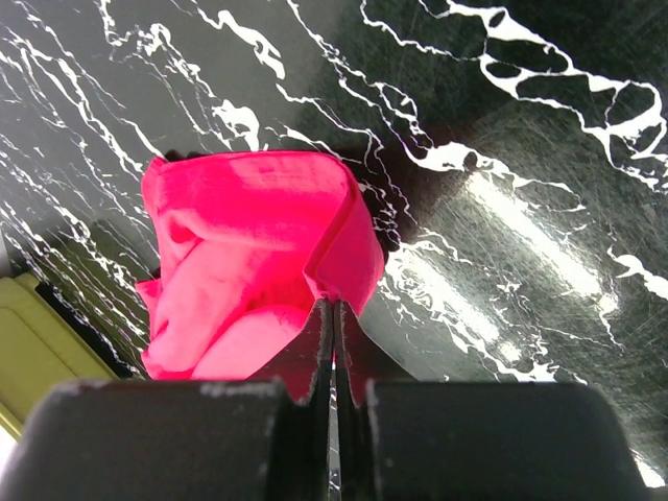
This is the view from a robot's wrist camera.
Given the surface at x=200, y=195 and the surface at x=627, y=419, the farther one from the lens is the surface at x=200, y=195.
Measured from the camera, the surface at x=60, y=23 is 32 centimetres away.
The surface at x=64, y=301 is at a depth of 72 centimetres.
Looking through the camera, the surface at x=504, y=27 is about 16 centimetres away.
